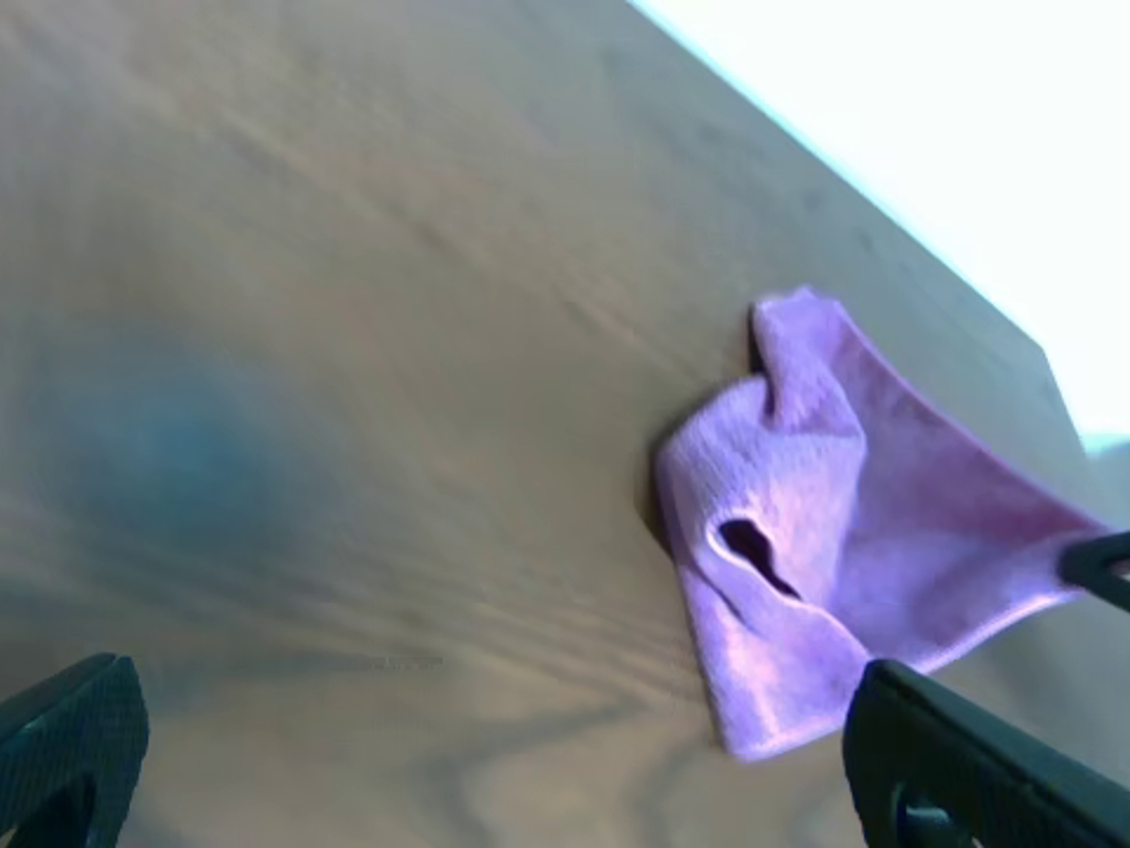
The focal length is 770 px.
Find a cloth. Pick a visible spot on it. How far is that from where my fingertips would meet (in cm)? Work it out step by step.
Where the fingertips would meet: pixel (480, 696), depth ~ 9.5 cm
Cloth: pixel (867, 542), depth ~ 40.4 cm
Ahead = object depth - fingertip depth = 40.4 - 9.5 = 30.9 cm
Right of the fingertips ~ 20.2 cm
Down from the fingertips ~ 2.9 cm
Distance = sqrt(ahead**2 + right**2 + down**2) = sqrt(30.9**2 + 20.2**2 + 2.9**2) = 37.0 cm
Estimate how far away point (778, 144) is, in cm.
63.3
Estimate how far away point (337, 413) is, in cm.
27.0
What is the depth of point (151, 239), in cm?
25.1
